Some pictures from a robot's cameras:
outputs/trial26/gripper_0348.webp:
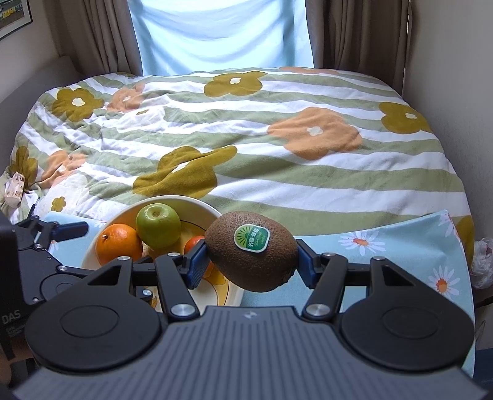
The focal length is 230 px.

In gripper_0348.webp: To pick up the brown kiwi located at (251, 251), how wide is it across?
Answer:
5.3 centimetres
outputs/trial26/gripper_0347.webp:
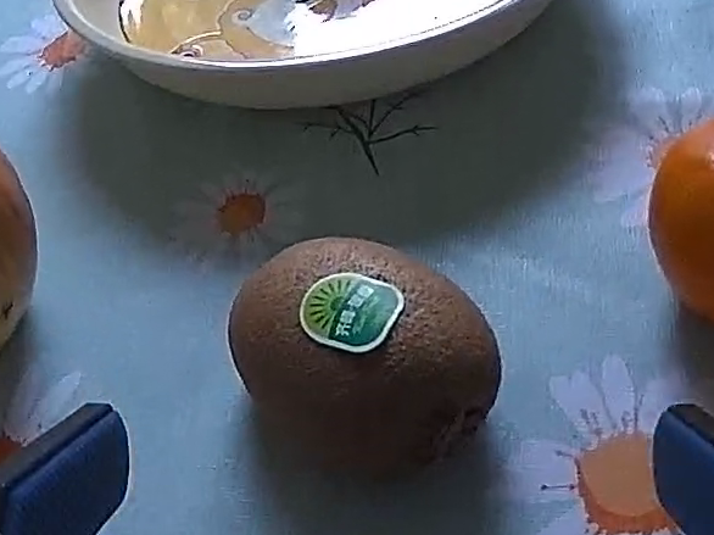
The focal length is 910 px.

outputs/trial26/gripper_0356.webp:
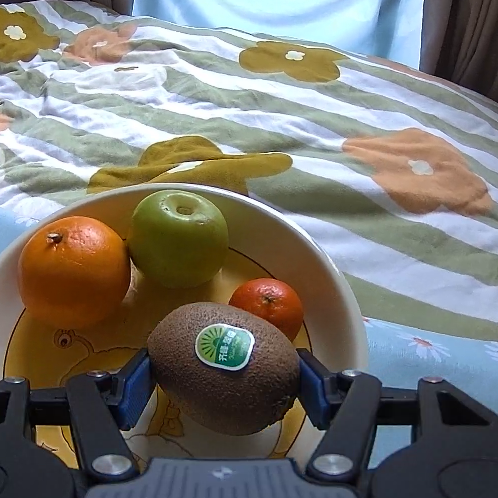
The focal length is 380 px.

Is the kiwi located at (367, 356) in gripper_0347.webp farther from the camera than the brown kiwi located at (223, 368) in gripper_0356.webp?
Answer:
yes
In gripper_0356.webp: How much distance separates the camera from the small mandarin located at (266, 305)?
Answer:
17.0 centimetres
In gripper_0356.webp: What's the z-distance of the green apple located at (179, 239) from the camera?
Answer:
17.8 centimetres
